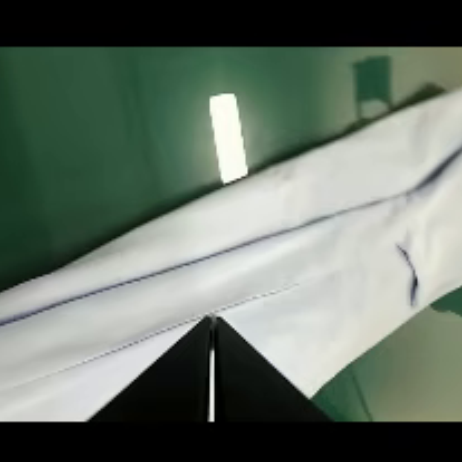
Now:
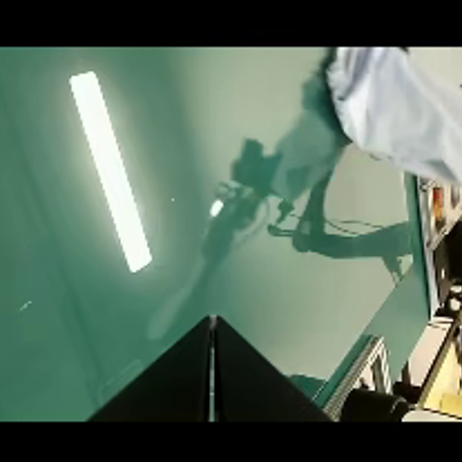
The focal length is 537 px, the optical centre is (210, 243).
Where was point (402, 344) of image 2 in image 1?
out of view
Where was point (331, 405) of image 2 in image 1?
out of view
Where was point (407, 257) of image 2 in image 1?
out of view
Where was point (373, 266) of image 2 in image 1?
out of view
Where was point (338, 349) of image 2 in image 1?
out of view
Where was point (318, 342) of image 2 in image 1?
out of view
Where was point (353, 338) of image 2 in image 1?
out of view
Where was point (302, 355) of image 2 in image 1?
out of view
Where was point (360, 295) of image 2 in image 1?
out of view
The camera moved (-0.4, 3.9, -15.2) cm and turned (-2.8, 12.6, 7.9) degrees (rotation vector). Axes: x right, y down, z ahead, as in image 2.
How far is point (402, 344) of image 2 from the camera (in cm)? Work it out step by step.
In image 1: out of view, so can't triangulate
Depth ≈ 99.4 cm
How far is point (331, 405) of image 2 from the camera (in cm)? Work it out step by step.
In image 1: out of view, so can't triangulate
Depth ≈ 78.5 cm
